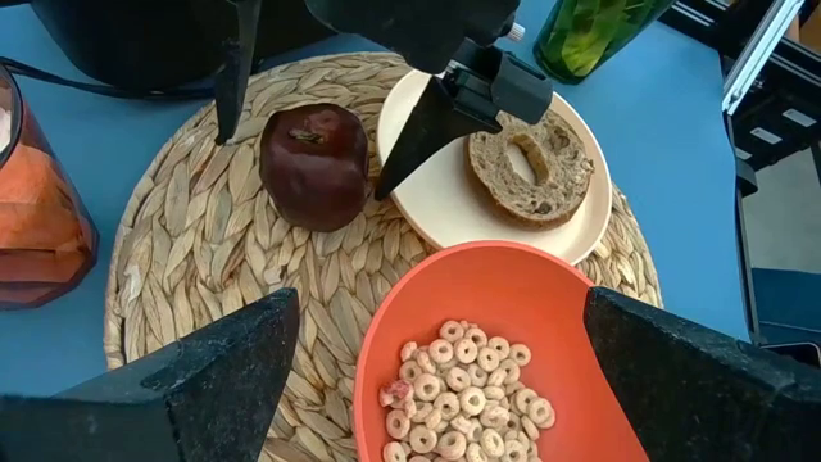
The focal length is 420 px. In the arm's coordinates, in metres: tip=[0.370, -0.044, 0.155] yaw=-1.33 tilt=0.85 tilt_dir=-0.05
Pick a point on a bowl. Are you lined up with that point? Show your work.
Bowl: at (491, 282)
Spot straight below the gripper: (374, 363)
Gap right in the image ≈ 0.065 m
Gap up in the image ≈ 0.047 m
Image right, in the arm's axes = (cos(yaw), sin(yaw)) = (cos(-1.33), sin(-1.33)) = (0.238, -0.971)
Image up, in the arm's axes = (-sin(yaw), cos(yaw)) = (0.971, 0.238)
Move = gap right · image right + gap up · image up = 0.065 · (0.238, -0.971) + 0.047 · (0.971, 0.238) = (0.061, -0.052) m
New position = tip + move = (0.370, -0.044) + (0.061, -0.052) = (0.431, -0.096) m
Length of the move = √(0.061² + (-0.052)²) = 0.080 m
Lined up (within 0.02 m)? 0.080 ≥ 0.02, so no
